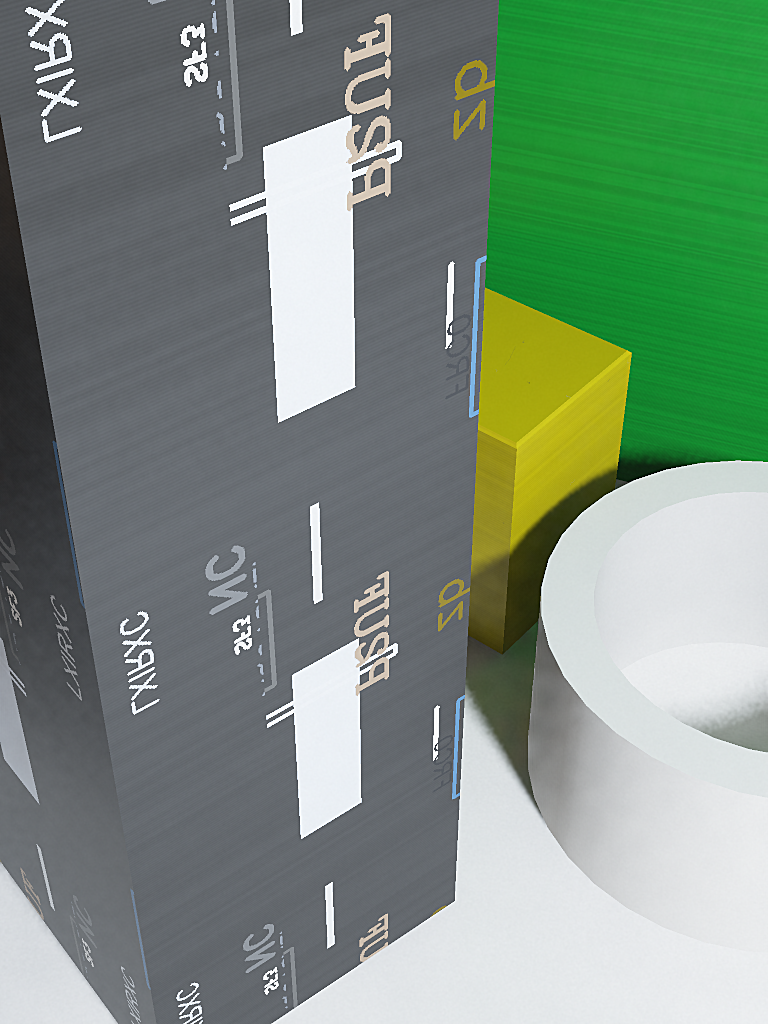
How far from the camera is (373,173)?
0.210m

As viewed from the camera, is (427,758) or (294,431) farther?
(427,758)

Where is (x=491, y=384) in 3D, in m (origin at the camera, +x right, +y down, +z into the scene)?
(0.024, -0.028, 0.362)

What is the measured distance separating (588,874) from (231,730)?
11.6cm

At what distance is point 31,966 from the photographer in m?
0.326

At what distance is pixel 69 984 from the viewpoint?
32.2 centimetres

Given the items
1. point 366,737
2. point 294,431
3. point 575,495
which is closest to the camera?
point 294,431

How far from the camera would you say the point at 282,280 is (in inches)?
8.26

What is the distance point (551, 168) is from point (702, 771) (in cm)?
15.6

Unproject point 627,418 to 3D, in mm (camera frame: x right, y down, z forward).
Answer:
(63, -24, 424)

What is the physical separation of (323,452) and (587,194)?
0.581ft

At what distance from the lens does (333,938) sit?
0.312 metres

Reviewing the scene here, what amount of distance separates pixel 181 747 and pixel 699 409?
20.7 cm

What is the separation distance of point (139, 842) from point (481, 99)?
125mm

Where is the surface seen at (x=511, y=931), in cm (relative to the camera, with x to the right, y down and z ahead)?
(2.6, 8.6, 33.2)

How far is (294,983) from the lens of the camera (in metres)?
0.312

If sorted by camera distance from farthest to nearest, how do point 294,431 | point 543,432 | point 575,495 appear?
1. point 575,495
2. point 543,432
3. point 294,431

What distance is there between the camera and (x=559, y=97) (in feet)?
1.226

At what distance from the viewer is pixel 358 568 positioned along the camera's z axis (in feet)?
0.831

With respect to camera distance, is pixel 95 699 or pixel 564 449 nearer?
pixel 95 699

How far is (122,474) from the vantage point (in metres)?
0.210

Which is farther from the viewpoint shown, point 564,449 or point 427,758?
point 564,449

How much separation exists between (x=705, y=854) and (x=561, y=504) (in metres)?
0.096
